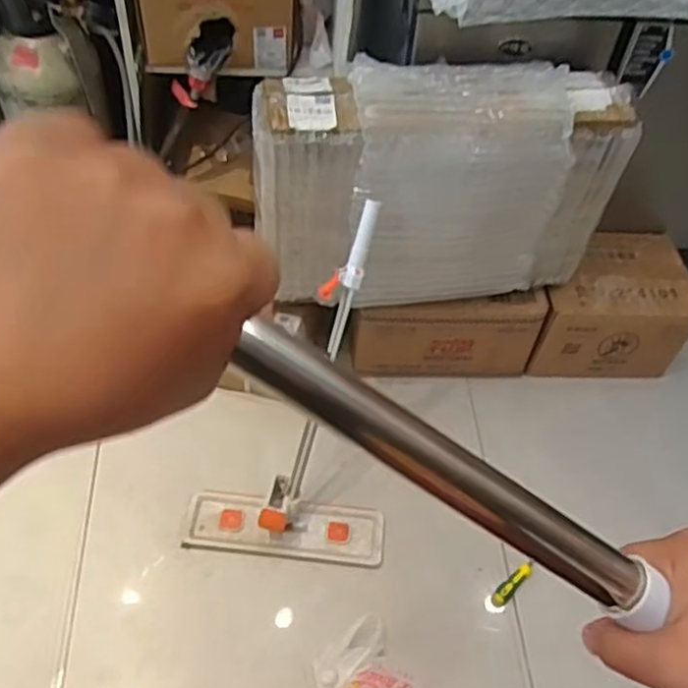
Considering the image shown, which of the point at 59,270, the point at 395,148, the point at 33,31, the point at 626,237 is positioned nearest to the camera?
the point at 59,270

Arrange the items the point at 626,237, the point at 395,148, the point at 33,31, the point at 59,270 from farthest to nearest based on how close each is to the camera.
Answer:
the point at 626,237 > the point at 33,31 > the point at 395,148 > the point at 59,270

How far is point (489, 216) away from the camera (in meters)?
1.278

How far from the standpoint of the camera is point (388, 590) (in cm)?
128.5

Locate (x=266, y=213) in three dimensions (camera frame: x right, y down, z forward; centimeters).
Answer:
(-13.1, -22.1, 124.2)

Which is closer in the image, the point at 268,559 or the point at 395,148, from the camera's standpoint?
the point at 395,148

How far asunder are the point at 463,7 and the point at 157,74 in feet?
1.946

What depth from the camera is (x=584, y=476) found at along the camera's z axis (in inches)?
66.80

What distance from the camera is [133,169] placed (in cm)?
19.5

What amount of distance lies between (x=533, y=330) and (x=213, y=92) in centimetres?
79.3

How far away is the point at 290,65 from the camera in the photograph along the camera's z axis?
1.404 metres

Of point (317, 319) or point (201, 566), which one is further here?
point (317, 319)

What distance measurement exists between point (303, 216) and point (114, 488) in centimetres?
63.7

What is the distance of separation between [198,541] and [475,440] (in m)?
0.603

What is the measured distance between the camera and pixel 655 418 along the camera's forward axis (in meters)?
1.622

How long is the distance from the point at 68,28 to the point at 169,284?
1.283m

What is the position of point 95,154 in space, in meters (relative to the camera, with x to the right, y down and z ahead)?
(-0.065, -0.049, 0.193)

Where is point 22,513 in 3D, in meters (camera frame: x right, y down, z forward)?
(-0.599, 0.316, 1.355)

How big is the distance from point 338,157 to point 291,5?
1.195 feet

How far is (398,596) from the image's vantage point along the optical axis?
127.5cm

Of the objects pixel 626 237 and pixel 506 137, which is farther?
pixel 626 237

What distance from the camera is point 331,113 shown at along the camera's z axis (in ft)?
3.766

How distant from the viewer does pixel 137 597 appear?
1288mm
